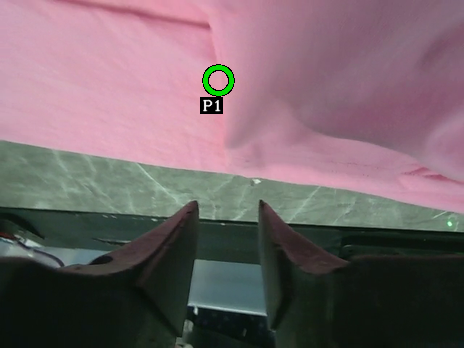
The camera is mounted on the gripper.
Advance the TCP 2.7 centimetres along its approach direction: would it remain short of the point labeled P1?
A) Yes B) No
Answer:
A) Yes
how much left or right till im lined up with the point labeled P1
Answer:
left by 0.5 centimetres
